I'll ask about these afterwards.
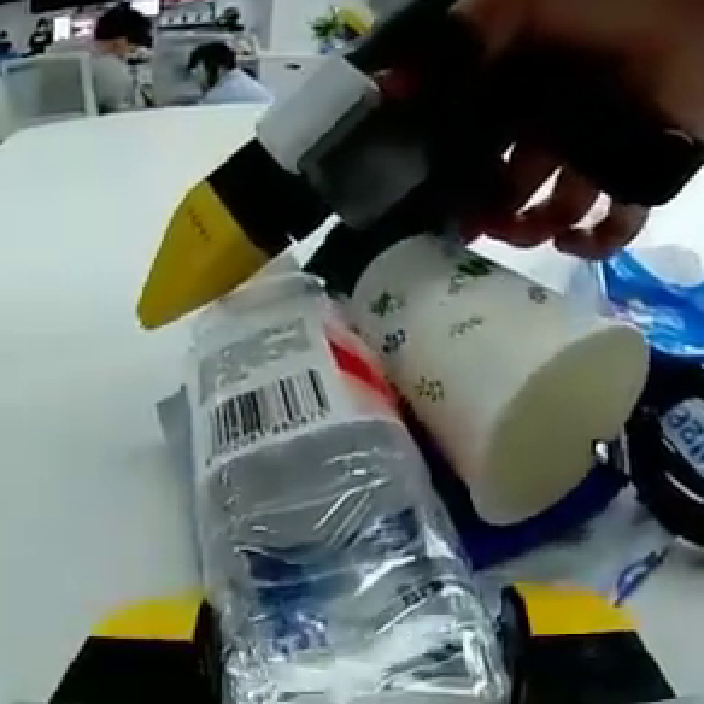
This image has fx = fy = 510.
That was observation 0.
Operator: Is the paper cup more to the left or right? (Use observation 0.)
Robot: right
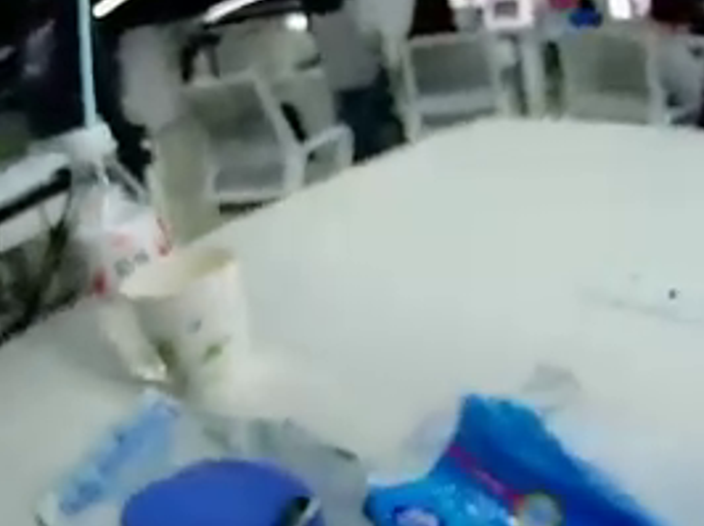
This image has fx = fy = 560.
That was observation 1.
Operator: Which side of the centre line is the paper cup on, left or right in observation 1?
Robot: left
